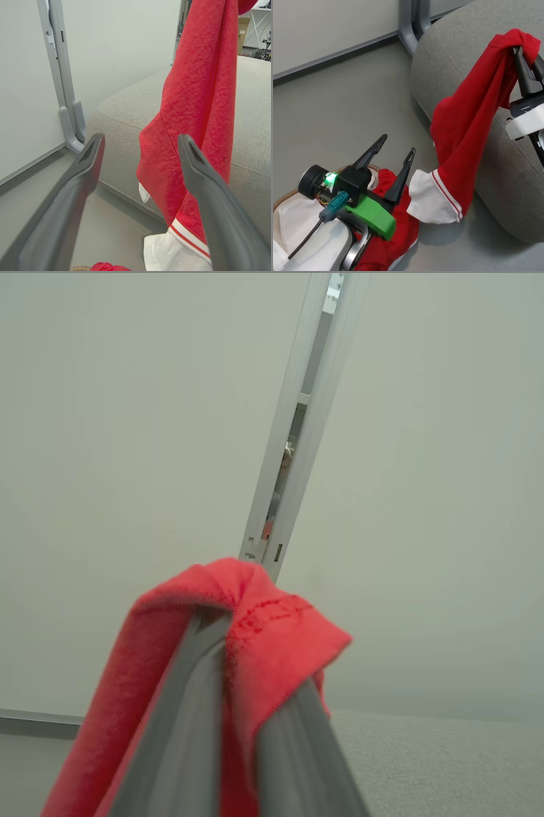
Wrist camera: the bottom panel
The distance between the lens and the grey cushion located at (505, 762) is 51.6 cm.
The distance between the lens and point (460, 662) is 88.9 cm.
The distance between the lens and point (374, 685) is 85.4 cm.
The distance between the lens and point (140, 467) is 60.0 cm.
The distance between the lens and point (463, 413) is 70.8 cm.
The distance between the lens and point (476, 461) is 74.3 cm.
